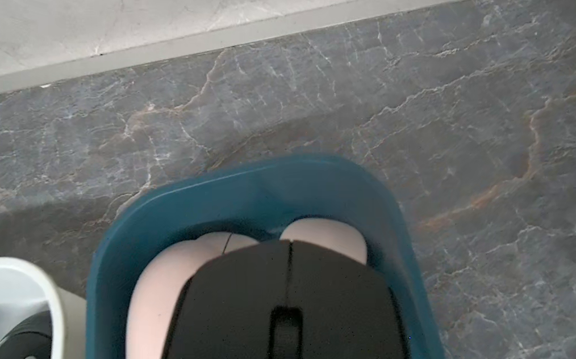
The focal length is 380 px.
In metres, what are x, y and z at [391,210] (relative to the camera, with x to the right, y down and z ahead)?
(0.049, 0.015, 0.185)

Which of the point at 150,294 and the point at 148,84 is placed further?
the point at 148,84

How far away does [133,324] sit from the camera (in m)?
0.186

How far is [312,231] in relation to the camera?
23.3 centimetres

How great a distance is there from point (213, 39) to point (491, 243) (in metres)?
0.260

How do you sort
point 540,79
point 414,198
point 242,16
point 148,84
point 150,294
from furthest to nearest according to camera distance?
point 242,16
point 148,84
point 540,79
point 414,198
point 150,294

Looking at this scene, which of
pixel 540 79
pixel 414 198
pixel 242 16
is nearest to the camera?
pixel 414 198

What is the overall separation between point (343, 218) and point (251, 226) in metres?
0.058

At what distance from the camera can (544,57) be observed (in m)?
0.285

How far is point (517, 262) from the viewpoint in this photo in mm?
229

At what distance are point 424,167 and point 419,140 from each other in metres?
0.019

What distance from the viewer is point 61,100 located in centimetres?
33.7

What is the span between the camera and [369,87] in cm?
29.6

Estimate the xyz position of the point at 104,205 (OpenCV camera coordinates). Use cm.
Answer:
(-14.0, 2.0, 28.8)

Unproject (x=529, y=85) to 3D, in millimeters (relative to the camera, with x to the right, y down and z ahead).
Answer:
(167, -58, 278)

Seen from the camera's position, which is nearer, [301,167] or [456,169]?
[301,167]

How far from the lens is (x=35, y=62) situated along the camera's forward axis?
36.6 centimetres

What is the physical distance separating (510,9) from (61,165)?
0.365m

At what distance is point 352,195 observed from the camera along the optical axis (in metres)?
0.209

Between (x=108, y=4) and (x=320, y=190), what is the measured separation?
248 mm

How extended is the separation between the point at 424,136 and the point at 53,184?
28.4cm

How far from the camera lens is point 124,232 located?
0.669 feet

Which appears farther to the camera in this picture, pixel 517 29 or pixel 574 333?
pixel 517 29
